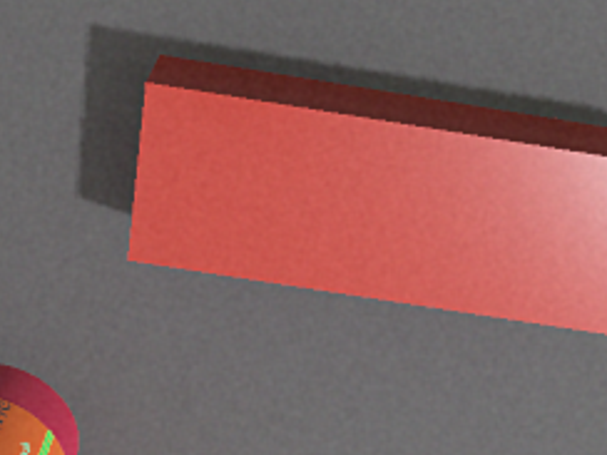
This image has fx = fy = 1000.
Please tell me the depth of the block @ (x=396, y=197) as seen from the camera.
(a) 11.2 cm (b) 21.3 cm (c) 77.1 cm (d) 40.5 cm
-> (b)
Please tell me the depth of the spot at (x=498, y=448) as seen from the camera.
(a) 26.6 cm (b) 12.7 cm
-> (a)
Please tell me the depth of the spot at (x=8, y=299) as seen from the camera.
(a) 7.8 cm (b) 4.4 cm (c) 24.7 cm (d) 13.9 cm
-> (c)
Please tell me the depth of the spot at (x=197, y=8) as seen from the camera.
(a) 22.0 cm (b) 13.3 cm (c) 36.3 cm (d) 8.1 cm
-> (a)
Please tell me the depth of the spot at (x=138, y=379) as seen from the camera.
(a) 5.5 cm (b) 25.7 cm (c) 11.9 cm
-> (b)
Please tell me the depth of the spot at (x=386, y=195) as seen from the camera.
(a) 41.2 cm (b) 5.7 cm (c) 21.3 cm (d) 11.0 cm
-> (c)
